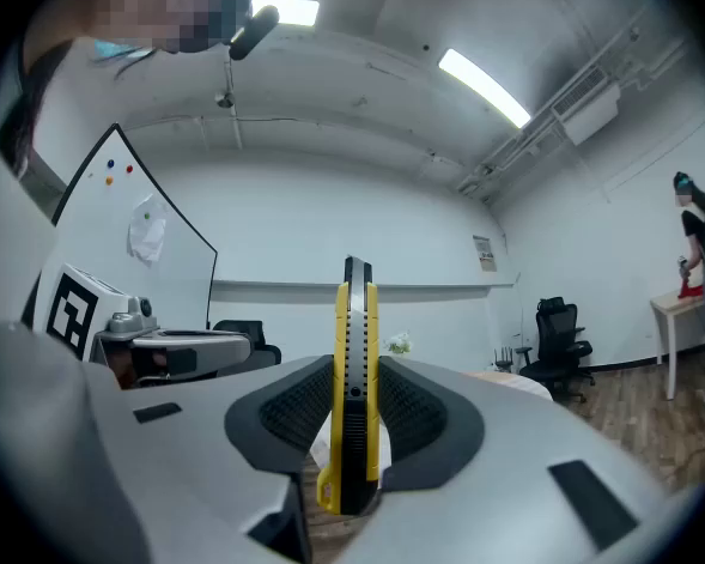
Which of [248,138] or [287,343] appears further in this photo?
[248,138]

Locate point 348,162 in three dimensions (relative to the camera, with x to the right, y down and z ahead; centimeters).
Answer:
(-6.0, -154.2, 206.9)

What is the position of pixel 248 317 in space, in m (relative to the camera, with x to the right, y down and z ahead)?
(-0.869, 0.305, 1.403)

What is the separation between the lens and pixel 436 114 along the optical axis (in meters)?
1.572

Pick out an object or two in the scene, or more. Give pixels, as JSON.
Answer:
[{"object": "yellow utility knife", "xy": [353, 382]}]

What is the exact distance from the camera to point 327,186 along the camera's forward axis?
6.110 feet

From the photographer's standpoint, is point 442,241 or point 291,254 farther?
point 442,241

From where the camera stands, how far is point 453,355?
6.000 ft

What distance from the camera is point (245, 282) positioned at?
140.0 cm

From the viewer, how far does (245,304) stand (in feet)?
4.678

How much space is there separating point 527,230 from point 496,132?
159.1 centimetres

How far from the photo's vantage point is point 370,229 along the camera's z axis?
72.18 inches

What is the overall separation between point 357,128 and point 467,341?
9.168ft

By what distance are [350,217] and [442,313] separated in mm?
1487

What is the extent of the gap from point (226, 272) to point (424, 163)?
2.643 metres

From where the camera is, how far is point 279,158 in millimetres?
1820

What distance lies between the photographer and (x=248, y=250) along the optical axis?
145.5 cm

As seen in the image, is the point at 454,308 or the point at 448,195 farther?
the point at 448,195
